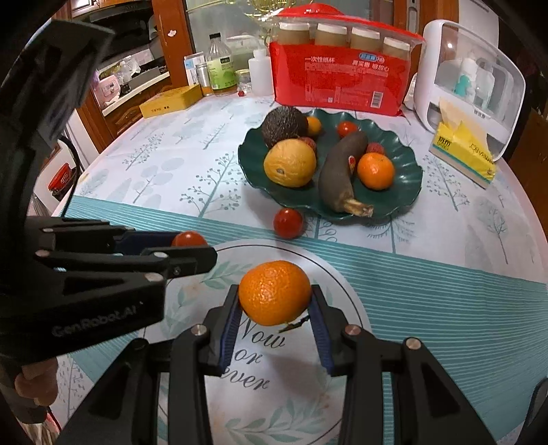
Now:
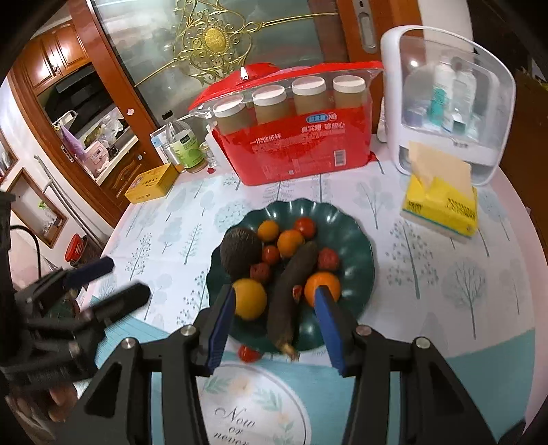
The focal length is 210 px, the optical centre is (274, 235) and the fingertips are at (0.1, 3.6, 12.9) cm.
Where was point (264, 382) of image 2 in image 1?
[304, 268]
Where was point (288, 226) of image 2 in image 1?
[331, 128]
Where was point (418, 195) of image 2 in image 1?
[446, 134]
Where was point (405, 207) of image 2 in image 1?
[435, 143]
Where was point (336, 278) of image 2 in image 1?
[390, 161]
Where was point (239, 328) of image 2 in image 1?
[277, 192]
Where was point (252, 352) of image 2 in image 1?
[297, 214]
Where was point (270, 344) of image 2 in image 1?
[321, 208]
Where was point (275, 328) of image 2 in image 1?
[332, 184]
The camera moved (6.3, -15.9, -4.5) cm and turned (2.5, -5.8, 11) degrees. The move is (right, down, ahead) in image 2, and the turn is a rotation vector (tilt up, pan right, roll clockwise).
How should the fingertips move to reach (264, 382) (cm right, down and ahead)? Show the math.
Match in image 1: (304, 268)
Lens distortion: too large to triangulate
Depth by eye ≈ 22.1 cm
Right of the camera ≈ -1.3 cm
Down from the camera ≈ 18.9 cm
Offset = (right, down, depth) - fingertips = (-1.3, 18.9, 22.1) - (0.1, 3.6, 12.9) = (-1.4, 15.3, 9.2) cm
Between the fingers? no
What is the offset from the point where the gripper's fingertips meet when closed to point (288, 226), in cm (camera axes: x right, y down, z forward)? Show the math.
Match in image 1: (331, 128)
Lens distortion: too large to triangulate
Depth by eye ≈ 34.0 cm
Right of the camera = (x - centre x) * depth / focal length = (288 - 274) * 34.0 / 210 = 2.3 cm
Down from the camera = (y - centre y) * depth / focal length = (226 - 235) * 34.0 / 210 = -1.5 cm
Offset = (right, down, depth) - fingertips = (2.3, -1.5, 34.0) - (0.1, 3.6, 12.9) = (2.2, -5.1, 21.1) cm
Between the fingers? no
